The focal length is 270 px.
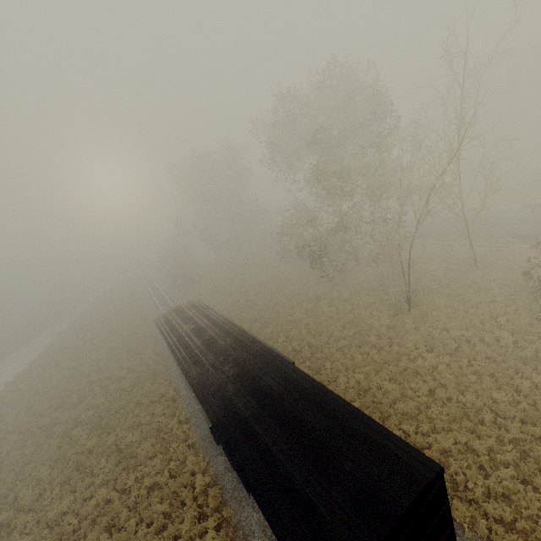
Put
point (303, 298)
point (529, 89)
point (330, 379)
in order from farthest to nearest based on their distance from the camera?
point (529, 89) > point (303, 298) > point (330, 379)

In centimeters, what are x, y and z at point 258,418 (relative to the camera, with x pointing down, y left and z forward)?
(452, 38, 829)

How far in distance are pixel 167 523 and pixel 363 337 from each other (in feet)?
45.8

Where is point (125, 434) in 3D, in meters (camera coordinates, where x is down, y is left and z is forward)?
(10.67, 9.41, 17.56)

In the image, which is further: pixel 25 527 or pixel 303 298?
pixel 303 298

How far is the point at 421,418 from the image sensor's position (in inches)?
481

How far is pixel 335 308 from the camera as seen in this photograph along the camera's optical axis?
23203 millimetres

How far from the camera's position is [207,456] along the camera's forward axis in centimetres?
1381

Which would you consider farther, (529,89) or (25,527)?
(529,89)

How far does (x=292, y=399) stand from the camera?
851 centimetres

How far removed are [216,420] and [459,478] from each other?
351 inches

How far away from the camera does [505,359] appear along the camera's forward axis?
13.4m

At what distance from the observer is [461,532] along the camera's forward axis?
27.4ft

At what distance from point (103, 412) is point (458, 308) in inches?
1048

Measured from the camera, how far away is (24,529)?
1365 cm

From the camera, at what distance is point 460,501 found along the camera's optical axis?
30.7 feet

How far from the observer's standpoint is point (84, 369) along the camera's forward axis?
28.6 m

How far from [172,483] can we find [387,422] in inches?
423

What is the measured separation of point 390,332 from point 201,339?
12447mm

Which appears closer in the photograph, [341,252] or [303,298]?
[303,298]

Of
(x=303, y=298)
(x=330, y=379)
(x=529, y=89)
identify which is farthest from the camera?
(x=529, y=89)

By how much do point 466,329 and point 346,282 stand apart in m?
11.4
